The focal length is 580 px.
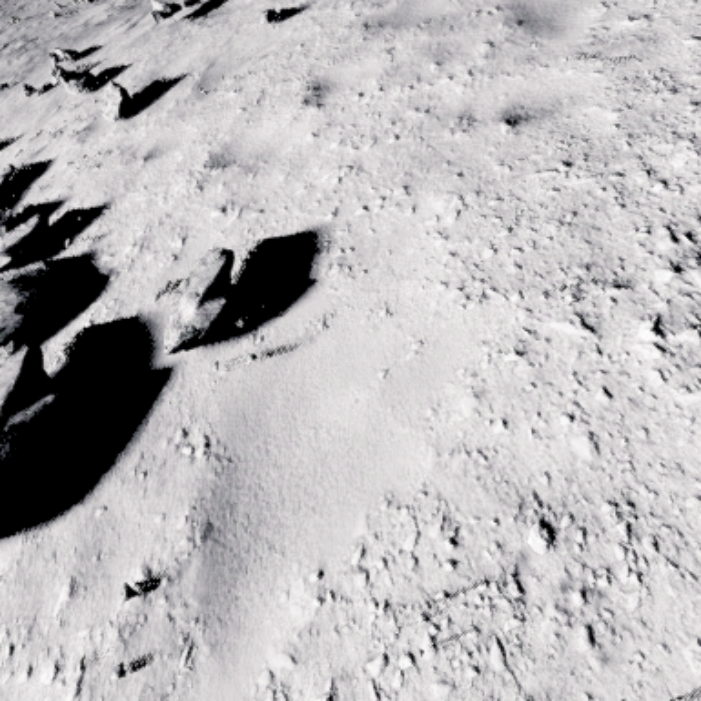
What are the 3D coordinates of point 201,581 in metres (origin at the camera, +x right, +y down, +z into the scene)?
(-0.59, 0.92, 2.66)

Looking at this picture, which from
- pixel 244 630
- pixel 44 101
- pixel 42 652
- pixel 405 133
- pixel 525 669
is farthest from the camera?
pixel 44 101

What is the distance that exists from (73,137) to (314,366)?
22.2 ft

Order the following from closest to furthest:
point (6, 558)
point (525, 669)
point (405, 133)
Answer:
point (525, 669) < point (6, 558) < point (405, 133)

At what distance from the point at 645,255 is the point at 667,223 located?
0.21m

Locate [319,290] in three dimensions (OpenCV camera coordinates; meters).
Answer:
(-0.16, -0.37, 3.42)

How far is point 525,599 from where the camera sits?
1951 mm

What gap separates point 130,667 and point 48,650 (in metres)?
0.52

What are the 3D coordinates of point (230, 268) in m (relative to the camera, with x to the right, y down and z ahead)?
(-0.72, -0.53, 3.65)

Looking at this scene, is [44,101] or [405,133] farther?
[44,101]

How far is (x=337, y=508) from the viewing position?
2520 mm

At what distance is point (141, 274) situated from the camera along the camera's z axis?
463cm

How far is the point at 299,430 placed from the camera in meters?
2.87

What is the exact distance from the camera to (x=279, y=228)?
13.2 ft

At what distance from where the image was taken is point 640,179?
2.68 meters

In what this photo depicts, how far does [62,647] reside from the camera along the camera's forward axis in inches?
112

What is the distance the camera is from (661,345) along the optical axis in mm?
2157

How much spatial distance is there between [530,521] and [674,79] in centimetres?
261

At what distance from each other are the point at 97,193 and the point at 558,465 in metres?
5.70

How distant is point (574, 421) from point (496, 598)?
2.20ft

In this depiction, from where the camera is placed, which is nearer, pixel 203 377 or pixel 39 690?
pixel 39 690

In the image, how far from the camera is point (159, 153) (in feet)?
20.0
